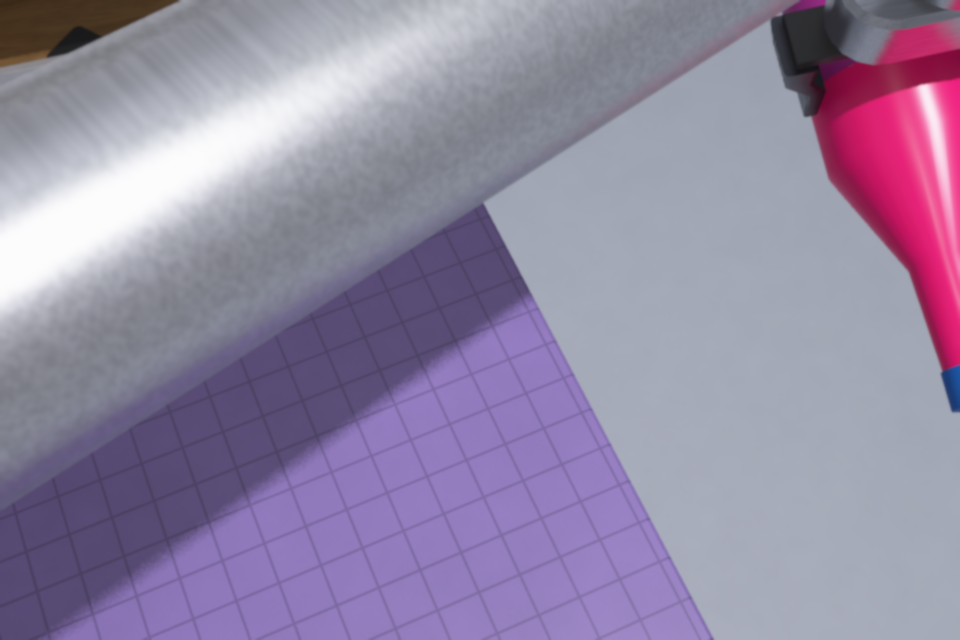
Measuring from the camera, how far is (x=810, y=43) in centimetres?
49.8

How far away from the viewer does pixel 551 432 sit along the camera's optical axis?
587 mm

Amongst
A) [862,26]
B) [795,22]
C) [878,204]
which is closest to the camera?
[862,26]

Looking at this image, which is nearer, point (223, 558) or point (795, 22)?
point (795, 22)

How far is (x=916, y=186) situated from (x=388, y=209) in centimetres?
38.8

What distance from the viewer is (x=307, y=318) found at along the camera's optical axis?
2.024ft

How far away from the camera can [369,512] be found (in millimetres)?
569

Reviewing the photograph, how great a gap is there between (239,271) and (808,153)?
1602 millimetres

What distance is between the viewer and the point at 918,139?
0.522 metres

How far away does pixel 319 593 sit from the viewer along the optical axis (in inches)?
21.71

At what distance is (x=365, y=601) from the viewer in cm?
55.0

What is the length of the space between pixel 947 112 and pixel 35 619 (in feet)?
1.469

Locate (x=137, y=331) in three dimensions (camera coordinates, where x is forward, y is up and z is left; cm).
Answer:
(17.2, -0.2, 4.7)

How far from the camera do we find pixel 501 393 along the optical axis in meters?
0.597

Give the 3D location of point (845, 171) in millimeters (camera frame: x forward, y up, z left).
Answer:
(546, 65, -160)

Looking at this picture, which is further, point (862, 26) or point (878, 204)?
point (878, 204)

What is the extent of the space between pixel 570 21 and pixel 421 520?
1.277 feet

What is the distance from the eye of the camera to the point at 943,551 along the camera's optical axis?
1428mm

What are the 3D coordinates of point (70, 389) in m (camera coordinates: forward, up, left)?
(0.169, -0.009, 0.055)

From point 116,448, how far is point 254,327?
0.422 metres

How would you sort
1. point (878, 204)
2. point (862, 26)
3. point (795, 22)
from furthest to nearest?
point (878, 204), point (795, 22), point (862, 26)

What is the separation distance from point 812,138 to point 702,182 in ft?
0.565
